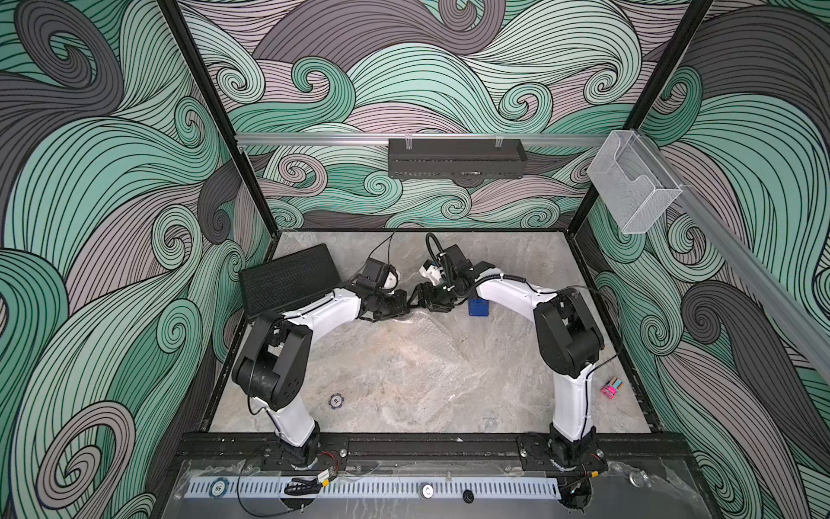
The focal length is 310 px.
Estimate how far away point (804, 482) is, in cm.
54.2
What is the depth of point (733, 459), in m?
0.659
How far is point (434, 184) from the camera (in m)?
1.118
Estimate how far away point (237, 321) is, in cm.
102.3
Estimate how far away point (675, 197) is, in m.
0.763
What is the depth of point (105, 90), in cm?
58.4
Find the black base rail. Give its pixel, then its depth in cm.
(261, 448), 74.7 cm
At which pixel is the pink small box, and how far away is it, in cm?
(610, 389), 82.1 cm
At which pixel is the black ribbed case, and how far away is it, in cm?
(267, 289), 99.6 cm
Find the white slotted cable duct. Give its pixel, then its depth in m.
(194, 488), 0.706 m
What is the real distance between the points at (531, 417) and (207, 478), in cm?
78.7
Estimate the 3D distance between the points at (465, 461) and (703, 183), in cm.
85.0
